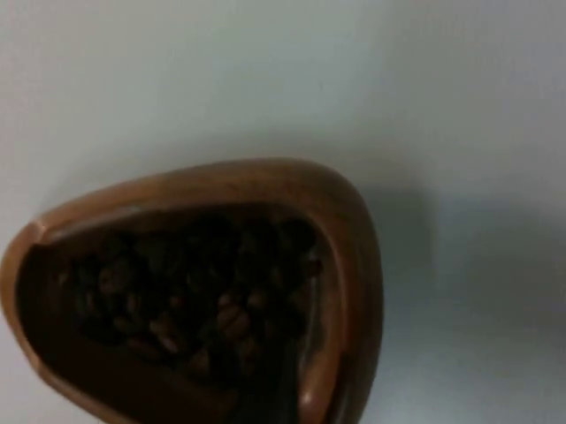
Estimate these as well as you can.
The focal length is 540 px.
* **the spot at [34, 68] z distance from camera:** 143 millimetres.
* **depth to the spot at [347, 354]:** 116 millimetres.
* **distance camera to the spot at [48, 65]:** 142 millimetres.
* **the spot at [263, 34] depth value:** 132 millimetres.
